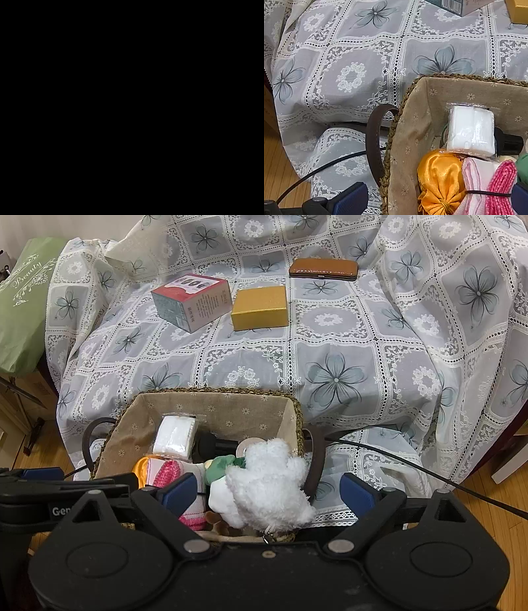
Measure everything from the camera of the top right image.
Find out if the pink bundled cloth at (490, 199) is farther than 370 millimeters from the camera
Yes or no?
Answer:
No.
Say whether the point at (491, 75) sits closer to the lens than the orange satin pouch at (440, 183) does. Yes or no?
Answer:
No.
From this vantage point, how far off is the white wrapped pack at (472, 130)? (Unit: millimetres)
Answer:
I'd estimate 247 millimeters.
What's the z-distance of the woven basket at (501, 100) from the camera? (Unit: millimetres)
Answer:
It's about 271 millimeters away.
